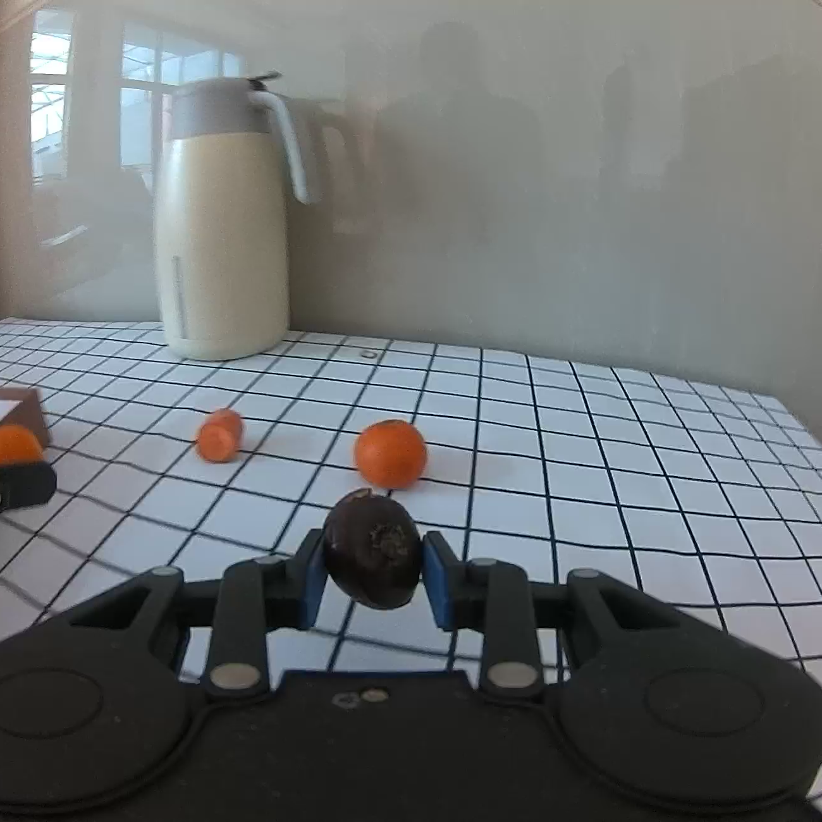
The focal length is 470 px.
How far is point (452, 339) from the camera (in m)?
0.508
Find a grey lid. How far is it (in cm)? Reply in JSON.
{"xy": [209, 107], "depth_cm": 33.0}
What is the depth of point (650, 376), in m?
0.450
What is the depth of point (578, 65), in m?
0.333
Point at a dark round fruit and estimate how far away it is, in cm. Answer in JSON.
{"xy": [371, 537], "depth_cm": 13.2}
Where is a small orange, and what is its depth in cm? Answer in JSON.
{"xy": [388, 452], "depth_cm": 26.8}
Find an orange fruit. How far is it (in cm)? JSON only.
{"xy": [220, 435], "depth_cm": 29.3}
